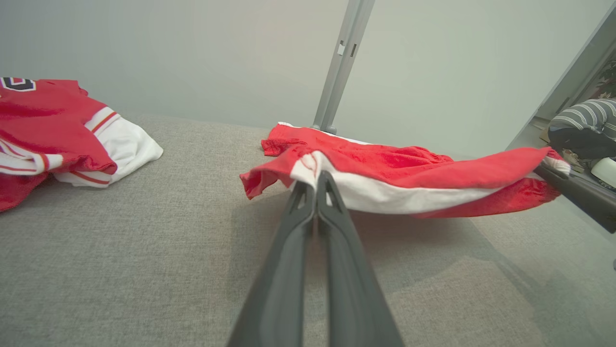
From where the camera stands, is the point at x=322, y=118 or the point at x=180, y=28 closer? Answer in a sentence.

The nearer one is the point at x=180, y=28.

What distance separates the point at x=351, y=133 from the camera? Round it. Answer in a sentence.

The camera is 32 inches from the point at x=351, y=133.

How far is the point at x=80, y=152 from where the picture was taken? Round it. Tell me briefly.

Somewhere near 7 inches.

Could you estimate how far the point at x=447, y=298 is from the camera? Round it. Tell me briefly.

Around 8 inches.

Estimate the camera's range to the point at x=84, y=159. Round it. Answer in a sentence.

Its depth is about 7 inches.

Where along the depth axis is the point at x=366, y=229, counting from the camera? Round it. Tell me briefly.

About 9 inches.

